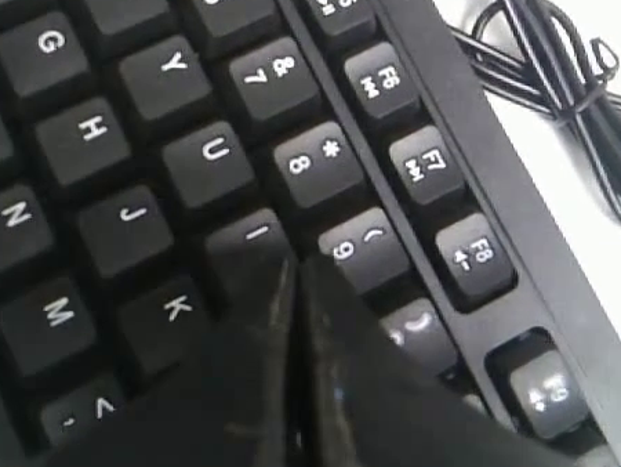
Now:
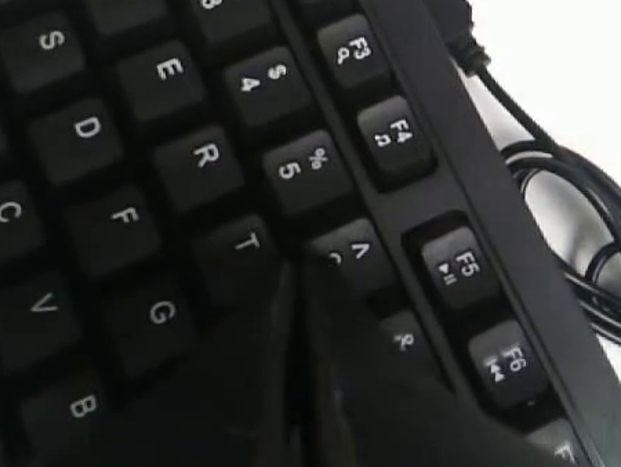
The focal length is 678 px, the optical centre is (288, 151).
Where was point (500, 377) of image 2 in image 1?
[378, 93]
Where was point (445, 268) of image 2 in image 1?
[328, 0]
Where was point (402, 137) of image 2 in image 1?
out of view
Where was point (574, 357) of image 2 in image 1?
[449, 80]
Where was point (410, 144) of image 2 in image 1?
out of view
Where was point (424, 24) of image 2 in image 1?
out of view
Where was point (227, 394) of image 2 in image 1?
on the gripper
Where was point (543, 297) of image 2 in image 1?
[421, 30]
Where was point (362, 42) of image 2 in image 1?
out of view
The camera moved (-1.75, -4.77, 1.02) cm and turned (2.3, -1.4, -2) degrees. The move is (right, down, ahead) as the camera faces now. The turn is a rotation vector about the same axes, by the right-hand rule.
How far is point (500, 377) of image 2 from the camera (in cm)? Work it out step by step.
In image 1: (378, 93)
Lens distortion: small
Without the rotation = (378, 93) rotated by (-2.3, 1.4, 2) degrees = (396, 124)
Disparity in y = 124 − 377 = -253 px
Pixels from centre = 124 − 151 = -27 px
Depth = (focal length × move down − pixels from centre × move ahead) ÷ disparity = (678 × (-4.77) − (-27) × 1.02) ÷ (-253) = (-3234.06 − (-27.54)) ÷ (-253) = -3206.52 ÷ (-253) = 12.7 cm
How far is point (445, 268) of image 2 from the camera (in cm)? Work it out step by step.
In image 1: (328, 0)
Lens distortion: small
Without the rotation = (328, 0) rotated by (-2.3, 1.4, 2) degrees = (349, 30)
Disparity in y = 30 − 268 = -238 px
Pixels from centre = 30 − 151 = -121 px
Depth = (focal length × move down − pixels from centre × move ahead) ÷ disparity = (678 × (-4.77) − (-121) × 1.02) ÷ (-238) = (-3234.06 − (-123.42)) ÷ (-238) = -3110.64 ÷ (-238) = 13.1 cm
